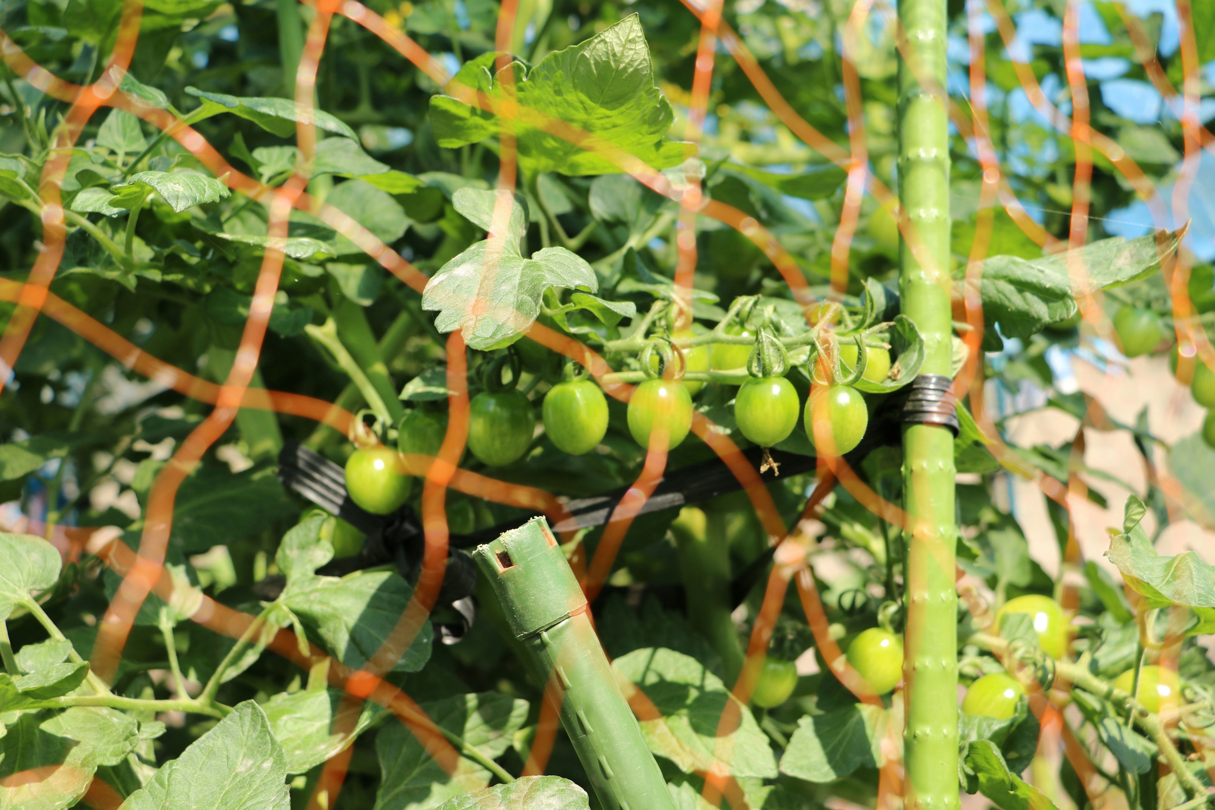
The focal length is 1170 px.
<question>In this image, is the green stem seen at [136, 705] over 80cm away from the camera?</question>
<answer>no</answer>
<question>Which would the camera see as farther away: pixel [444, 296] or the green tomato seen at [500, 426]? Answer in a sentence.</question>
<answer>From the camera's viewpoint, the farther of pixel [444, 296] and the green tomato seen at [500, 426] is the green tomato seen at [500, 426].</answer>
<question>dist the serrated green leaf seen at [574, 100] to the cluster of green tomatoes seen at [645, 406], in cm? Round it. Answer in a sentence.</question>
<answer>Going straight from the serrated green leaf seen at [574, 100] to the cluster of green tomatoes seen at [645, 406] covers 10cm.</answer>
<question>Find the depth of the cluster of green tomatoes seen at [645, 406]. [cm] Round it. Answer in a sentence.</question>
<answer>The depth at the cluster of green tomatoes seen at [645, 406] is 38cm.</answer>
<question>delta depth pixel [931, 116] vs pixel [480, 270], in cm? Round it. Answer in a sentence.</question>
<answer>Taking pixel [480, 270] as the reference, pixel [931, 116] is farther away by 6cm.</answer>
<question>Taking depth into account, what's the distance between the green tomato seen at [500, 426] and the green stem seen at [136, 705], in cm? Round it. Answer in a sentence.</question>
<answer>The green tomato seen at [500, 426] and the green stem seen at [136, 705] sit about 15cm from each other.</answer>
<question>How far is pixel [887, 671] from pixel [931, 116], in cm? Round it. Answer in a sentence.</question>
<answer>In the real scene, pixel [887, 671] and pixel [931, 116] are separated by 20cm, point to point.</answer>
